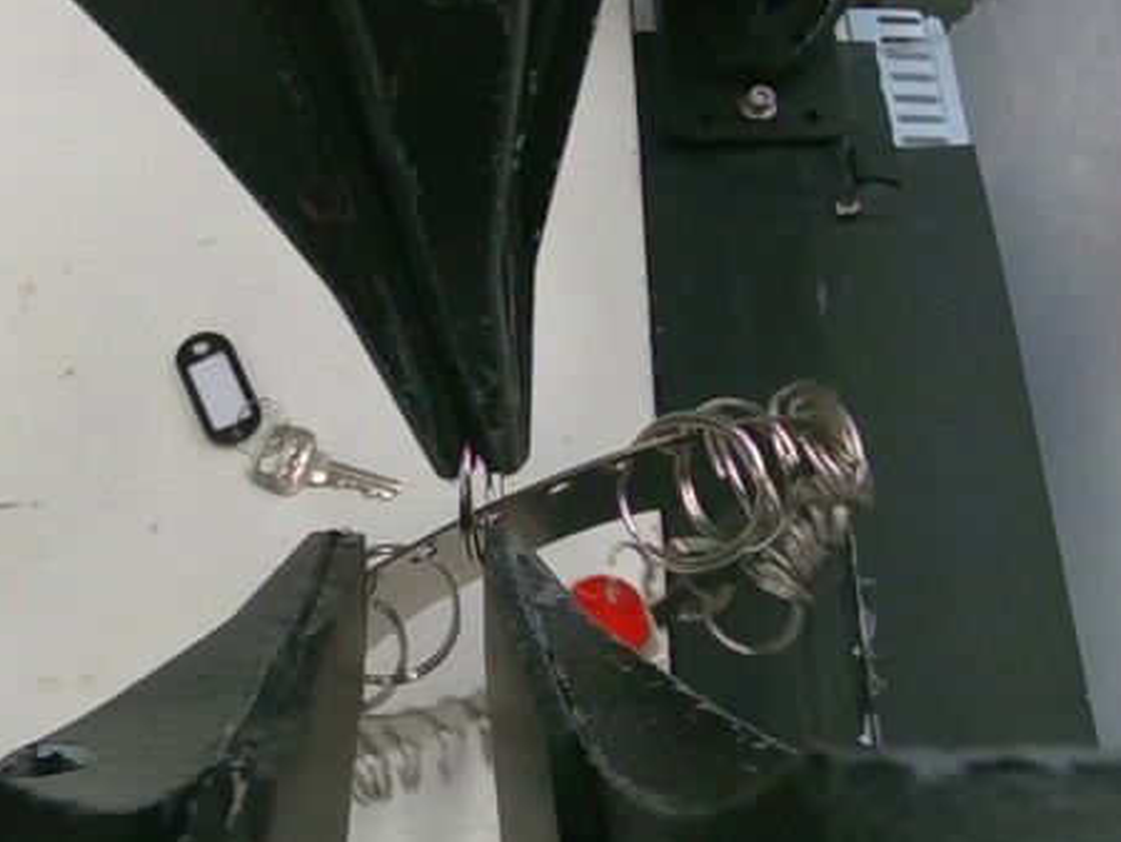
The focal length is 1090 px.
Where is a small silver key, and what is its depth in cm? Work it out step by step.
Position in the image: (288, 465)
Edges: (258, 450), (396, 496)
Span in the image = sqrt((396 - 258)**2 + (496 - 450)**2) = 145 px
Real span ~ 5.0 cm
Distance = focal length * real span / span in the image = 1090 * 5.0 / 145 = 37.6 cm
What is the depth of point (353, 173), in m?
0.11
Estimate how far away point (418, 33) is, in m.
0.09
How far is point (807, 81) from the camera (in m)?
0.41
